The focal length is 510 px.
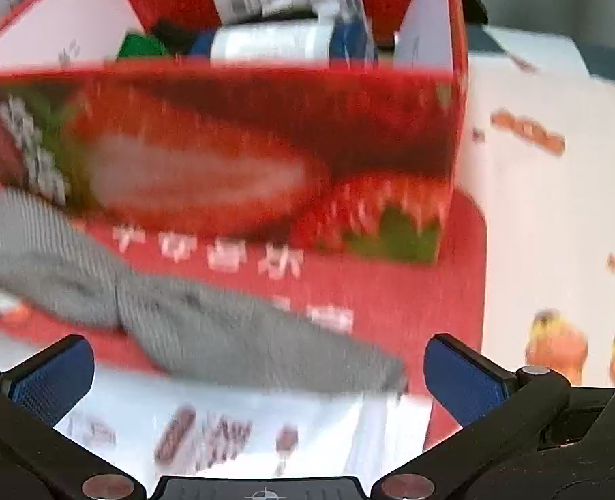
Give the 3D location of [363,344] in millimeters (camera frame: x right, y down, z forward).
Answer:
(28, 47, 247)

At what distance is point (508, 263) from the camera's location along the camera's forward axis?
0.285 meters

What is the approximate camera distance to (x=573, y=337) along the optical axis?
25.0 cm

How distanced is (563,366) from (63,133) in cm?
30.4

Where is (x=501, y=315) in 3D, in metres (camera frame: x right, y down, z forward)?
(0.107, 0.037, 0.265)

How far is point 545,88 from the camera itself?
384 mm

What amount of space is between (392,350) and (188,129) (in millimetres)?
153

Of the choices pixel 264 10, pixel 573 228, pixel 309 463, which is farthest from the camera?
pixel 264 10

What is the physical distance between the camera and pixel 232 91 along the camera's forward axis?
216 mm

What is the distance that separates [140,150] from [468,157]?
219mm

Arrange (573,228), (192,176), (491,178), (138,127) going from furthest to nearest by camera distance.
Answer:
(491,178) > (573,228) > (192,176) > (138,127)

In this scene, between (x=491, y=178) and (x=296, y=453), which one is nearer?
(x=296, y=453)

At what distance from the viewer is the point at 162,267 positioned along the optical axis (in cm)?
30.9

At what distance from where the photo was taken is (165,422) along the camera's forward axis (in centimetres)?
21.4

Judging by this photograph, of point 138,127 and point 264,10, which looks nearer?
point 138,127

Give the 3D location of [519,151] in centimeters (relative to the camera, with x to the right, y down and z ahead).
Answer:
(15.3, -6.8, 34.0)

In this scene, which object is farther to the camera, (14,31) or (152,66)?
(14,31)

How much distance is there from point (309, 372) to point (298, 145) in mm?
106

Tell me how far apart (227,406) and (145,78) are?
15.5cm

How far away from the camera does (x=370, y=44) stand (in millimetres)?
348

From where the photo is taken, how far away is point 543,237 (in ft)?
0.961

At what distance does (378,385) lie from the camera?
230 millimetres

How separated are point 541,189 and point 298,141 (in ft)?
0.598
